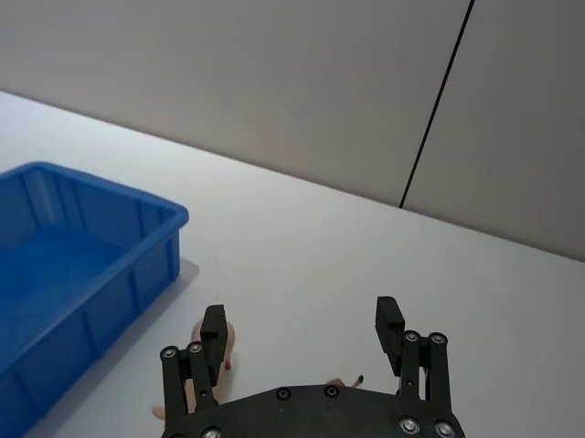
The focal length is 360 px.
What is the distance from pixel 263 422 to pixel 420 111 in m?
0.417

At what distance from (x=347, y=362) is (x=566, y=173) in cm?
33.8

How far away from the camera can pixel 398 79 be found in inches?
16.83

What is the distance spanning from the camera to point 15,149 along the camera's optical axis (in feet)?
1.645

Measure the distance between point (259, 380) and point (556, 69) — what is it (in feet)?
1.362

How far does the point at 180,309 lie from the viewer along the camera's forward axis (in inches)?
12.33

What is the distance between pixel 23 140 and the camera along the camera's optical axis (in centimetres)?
52.6

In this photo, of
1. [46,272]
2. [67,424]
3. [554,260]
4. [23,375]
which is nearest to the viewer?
[23,375]

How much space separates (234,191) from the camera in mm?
486

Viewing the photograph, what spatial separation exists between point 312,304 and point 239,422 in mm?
239

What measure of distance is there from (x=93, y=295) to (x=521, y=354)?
348mm

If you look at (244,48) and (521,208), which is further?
(244,48)

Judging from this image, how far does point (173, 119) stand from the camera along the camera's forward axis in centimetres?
57.5

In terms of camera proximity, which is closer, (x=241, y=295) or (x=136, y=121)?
(x=241, y=295)

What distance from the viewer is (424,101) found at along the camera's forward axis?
1.406ft

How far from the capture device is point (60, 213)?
0.364 metres

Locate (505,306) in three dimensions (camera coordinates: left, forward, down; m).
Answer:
(-0.221, 0.366, 0.089)

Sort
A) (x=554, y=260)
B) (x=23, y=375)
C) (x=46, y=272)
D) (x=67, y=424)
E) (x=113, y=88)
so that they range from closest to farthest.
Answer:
(x=23, y=375)
(x=67, y=424)
(x=46, y=272)
(x=554, y=260)
(x=113, y=88)

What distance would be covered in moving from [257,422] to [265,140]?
468 mm

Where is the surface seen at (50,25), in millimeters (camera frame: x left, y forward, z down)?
(380, 565, -309)

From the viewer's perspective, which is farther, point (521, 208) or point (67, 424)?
point (521, 208)

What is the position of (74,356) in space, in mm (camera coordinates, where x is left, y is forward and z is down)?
(143, 235, 91)

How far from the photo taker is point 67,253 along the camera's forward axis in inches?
13.54
